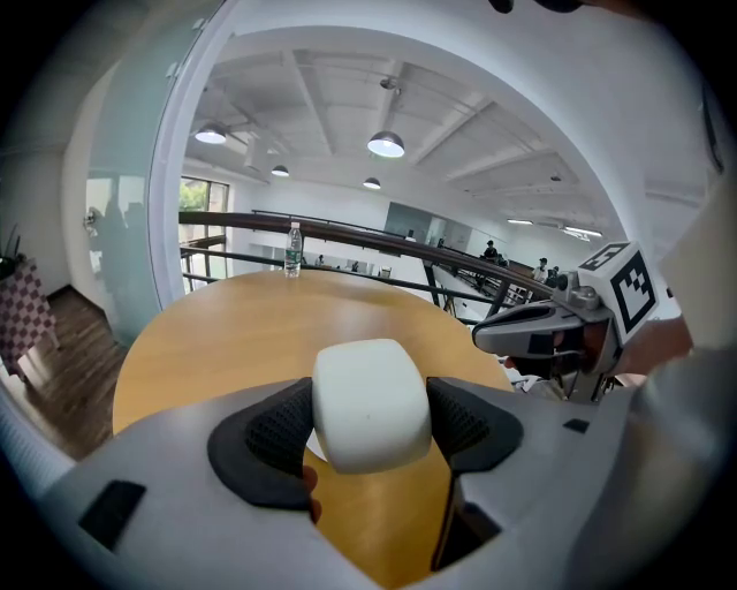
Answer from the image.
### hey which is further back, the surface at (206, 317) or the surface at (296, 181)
When the surface at (206, 317) and the surface at (296, 181) are compared by camera distance, the farther is the surface at (296, 181).

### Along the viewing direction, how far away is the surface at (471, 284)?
From the lens, the surface at (471, 284) is about 4.95 metres away.

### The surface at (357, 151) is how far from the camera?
From the viewpoint of this photo, the surface at (357, 151) is 4.99 metres away.

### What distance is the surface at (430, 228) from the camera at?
By my estimate, the surface at (430, 228) is 6.30 metres from the camera.

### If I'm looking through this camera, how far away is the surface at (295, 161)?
In this image, the depth of the surface at (295, 161) is roughly 5.11 metres.

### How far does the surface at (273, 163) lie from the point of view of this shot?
Along the camera's viewing axis, the surface at (273, 163) is 4.73 metres out.

